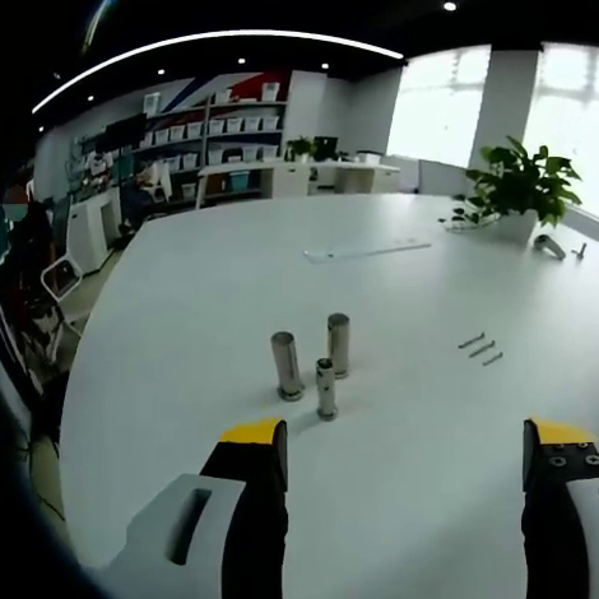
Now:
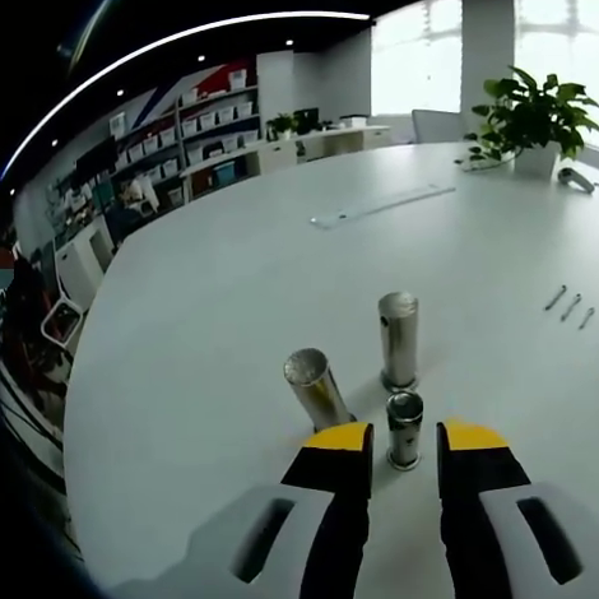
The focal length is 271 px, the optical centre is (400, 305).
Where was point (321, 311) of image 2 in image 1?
[298, 321]
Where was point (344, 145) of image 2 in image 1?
[355, 180]
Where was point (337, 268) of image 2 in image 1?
[315, 294]
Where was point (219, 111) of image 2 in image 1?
[247, 118]
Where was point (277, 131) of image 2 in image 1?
[295, 153]
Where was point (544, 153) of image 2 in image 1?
[522, 220]
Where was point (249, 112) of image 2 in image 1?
[273, 127]
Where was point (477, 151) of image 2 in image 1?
[460, 212]
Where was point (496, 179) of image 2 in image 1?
[473, 239]
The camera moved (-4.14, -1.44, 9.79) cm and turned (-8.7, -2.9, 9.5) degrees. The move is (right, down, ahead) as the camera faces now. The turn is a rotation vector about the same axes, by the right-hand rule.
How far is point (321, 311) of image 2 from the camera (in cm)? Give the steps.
Same point in image 1: (298, 321)
Lens distortion: too large to triangulate
Depth ≈ 22.5 cm
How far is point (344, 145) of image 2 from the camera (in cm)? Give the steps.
Same point in image 1: (355, 180)
Lens distortion: too large to triangulate
Depth ≈ 290.7 cm
